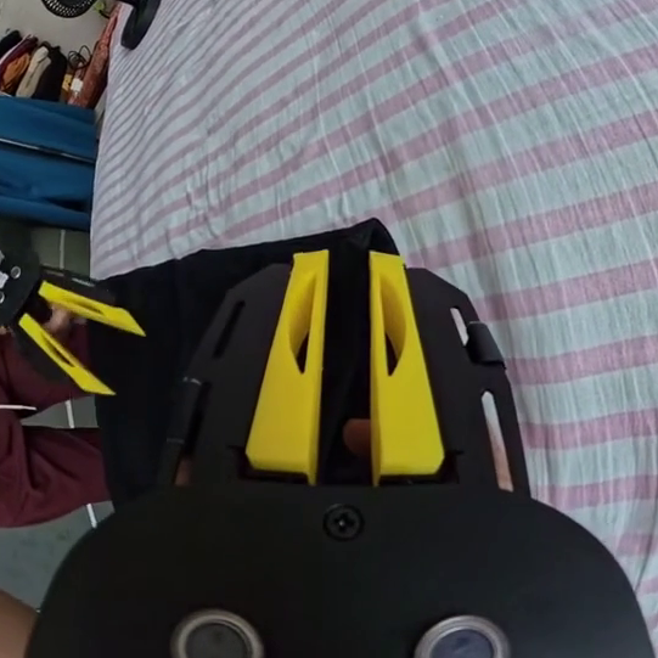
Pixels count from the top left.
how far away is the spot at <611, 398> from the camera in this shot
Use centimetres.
15.5 centimetres
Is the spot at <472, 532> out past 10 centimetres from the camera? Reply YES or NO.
NO
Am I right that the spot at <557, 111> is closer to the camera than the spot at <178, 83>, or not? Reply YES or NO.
YES
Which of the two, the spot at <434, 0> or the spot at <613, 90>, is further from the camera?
The spot at <434, 0>
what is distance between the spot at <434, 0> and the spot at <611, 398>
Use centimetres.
31.8 centimetres
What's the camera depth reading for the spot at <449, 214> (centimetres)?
21.0 centimetres
